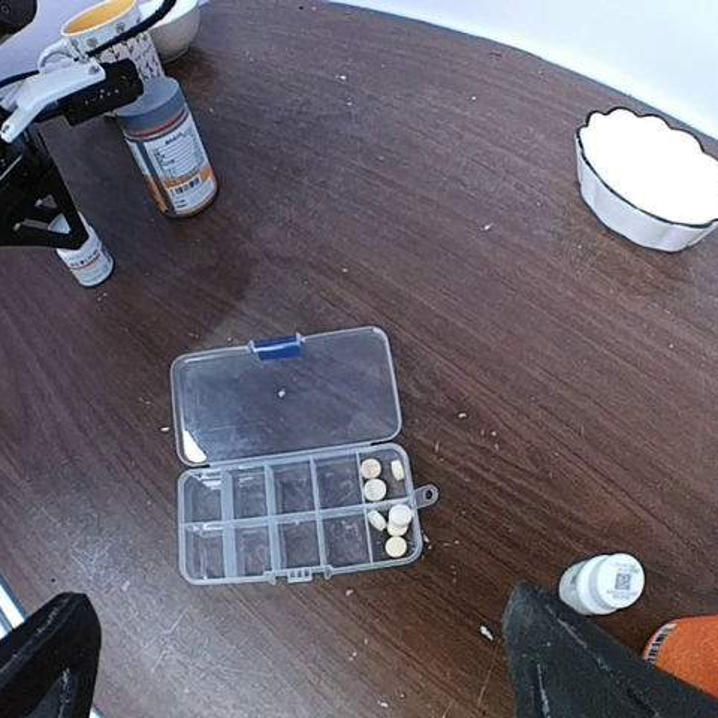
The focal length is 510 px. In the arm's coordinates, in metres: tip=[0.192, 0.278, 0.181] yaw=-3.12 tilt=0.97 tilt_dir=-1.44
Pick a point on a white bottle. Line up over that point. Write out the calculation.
White bottle: pixel (603, 584)
Where the gripper would land: (353, 630)
Gap right in the picture ≈ 0.117 m
Gap up in the picture ≈ 0.005 m
Picture right, in the arm's axes = (cos(yaw), sin(yaw)) = (cos(-3.12), sin(-3.12)) = (-1.000, -0.022)
Picture up, in the arm's axes = (-sin(yaw), cos(yaw)) = (0.022, -1.000)
Move = gap right · picture right + gap up · picture up = 0.117 · (-1.000, -0.022) + 0.005 · (0.022, -1.000) = (-0.117, -0.008) m
Goal = tip + move = (0.192, 0.278) + (-0.117, -0.008) = (0.075, 0.270) m
Distance to move = √((-0.117)² + (-0.008)²) = 0.117 m
Lined up before the move (within 0.02 m)? 0.117 ≥ 0.02, so no
